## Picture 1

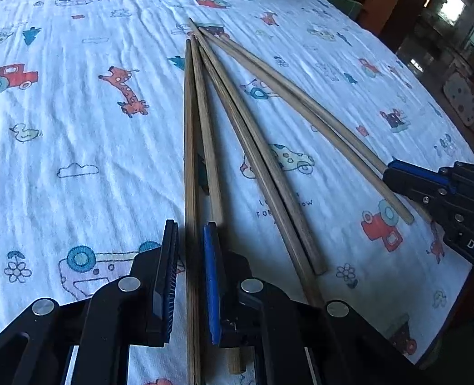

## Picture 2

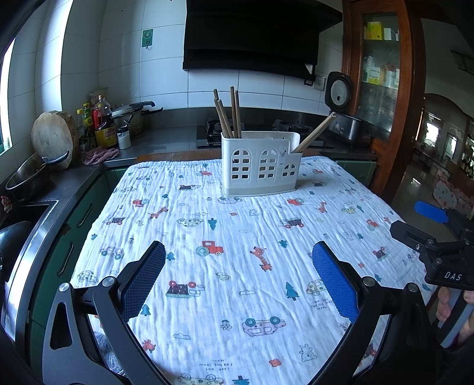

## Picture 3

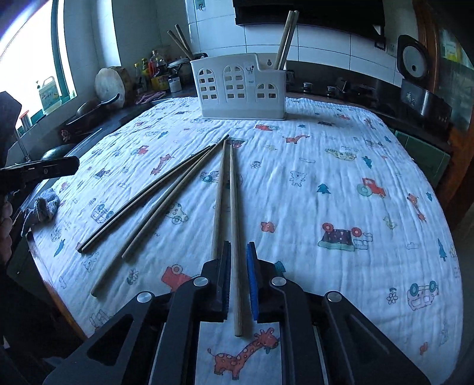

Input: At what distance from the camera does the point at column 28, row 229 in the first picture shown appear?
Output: 10.3 centimeters.
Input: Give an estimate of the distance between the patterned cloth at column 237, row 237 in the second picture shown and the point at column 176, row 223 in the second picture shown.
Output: 12.6 centimeters.
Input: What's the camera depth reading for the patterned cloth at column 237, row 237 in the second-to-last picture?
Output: 32.7 centimeters.
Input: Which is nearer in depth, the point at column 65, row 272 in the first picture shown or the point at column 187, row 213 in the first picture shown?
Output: The point at column 65, row 272 in the first picture shown.
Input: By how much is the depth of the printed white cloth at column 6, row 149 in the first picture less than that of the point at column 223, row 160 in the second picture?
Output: 28.5 centimeters.
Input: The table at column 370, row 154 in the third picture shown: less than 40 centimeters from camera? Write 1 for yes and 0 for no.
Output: 1
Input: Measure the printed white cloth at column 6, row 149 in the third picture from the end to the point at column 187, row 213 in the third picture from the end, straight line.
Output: 10.9 centimeters.
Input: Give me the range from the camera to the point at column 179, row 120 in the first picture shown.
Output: 16.4 centimeters.
